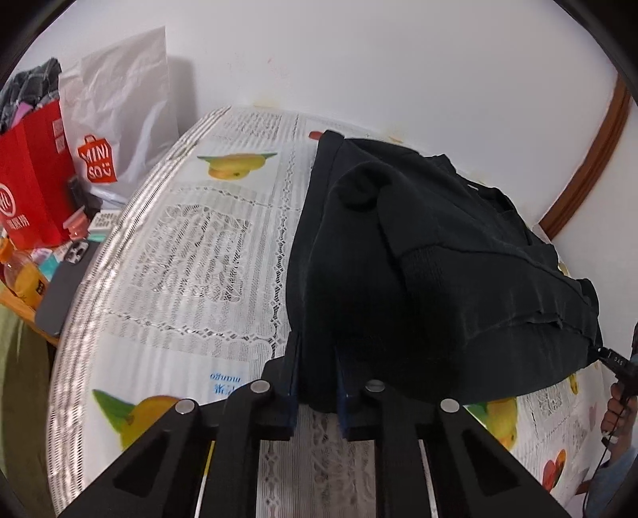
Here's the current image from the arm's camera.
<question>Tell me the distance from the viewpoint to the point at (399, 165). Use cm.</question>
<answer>27.1 cm from the camera.</answer>
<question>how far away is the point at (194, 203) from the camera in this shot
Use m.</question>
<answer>Close to 0.174 m.</answer>
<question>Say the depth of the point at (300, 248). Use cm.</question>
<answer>16.3 cm, roughly.</answer>
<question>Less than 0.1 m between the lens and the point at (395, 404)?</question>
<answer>yes</answer>
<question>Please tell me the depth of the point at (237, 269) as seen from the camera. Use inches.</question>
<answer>It's about 5.9 in away.</answer>
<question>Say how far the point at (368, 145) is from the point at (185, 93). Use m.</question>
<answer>~0.339 m</answer>
